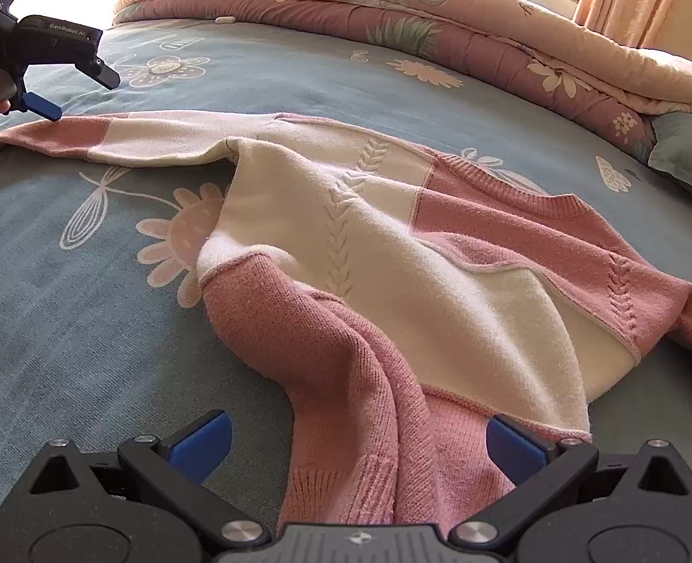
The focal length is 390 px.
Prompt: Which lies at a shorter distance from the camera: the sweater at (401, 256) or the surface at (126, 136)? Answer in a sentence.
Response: Comparing the sweater at (401, 256) and the surface at (126, 136), the smaller distance from the camera belongs to the sweater at (401, 256).

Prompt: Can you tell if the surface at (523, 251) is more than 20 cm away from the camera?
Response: yes

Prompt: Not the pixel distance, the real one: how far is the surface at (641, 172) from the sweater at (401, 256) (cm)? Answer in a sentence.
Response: The straight-line distance between the surface at (641, 172) and the sweater at (401, 256) is 71 cm.

